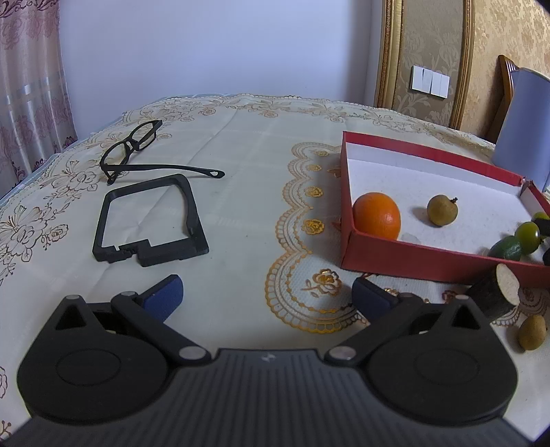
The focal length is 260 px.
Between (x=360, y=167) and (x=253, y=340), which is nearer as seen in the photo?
(x=253, y=340)

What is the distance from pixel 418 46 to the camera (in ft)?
1.994

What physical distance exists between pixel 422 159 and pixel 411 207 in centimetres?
9.6

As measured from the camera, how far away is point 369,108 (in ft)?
1.783

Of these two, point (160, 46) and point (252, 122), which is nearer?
point (252, 122)

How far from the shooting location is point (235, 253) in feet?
0.577

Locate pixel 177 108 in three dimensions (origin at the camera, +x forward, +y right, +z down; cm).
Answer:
(49.3, -19.6, -23.4)

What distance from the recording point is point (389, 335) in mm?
65

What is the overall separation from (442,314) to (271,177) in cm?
21.3

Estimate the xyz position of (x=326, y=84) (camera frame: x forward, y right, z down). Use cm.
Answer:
(79.3, 20.2, -46.2)

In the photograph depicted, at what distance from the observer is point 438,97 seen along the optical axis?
0.706 m

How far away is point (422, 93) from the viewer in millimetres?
707

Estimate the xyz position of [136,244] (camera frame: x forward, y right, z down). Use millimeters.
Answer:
(167, -95, 20)

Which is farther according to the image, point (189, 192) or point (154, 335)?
point (189, 192)

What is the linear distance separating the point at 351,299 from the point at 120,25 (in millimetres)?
1053

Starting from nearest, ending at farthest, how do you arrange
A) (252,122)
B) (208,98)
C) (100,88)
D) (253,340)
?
1. (253,340)
2. (252,122)
3. (208,98)
4. (100,88)

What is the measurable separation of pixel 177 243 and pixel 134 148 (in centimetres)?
19.3

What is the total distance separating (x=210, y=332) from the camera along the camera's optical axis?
127 mm

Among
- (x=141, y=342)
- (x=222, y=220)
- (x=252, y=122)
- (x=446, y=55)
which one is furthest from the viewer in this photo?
(x=446, y=55)

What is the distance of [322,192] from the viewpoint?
23.9cm

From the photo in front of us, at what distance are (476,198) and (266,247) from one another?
10.51 inches

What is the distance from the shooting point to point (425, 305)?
8.0cm

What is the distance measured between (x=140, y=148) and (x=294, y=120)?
255mm
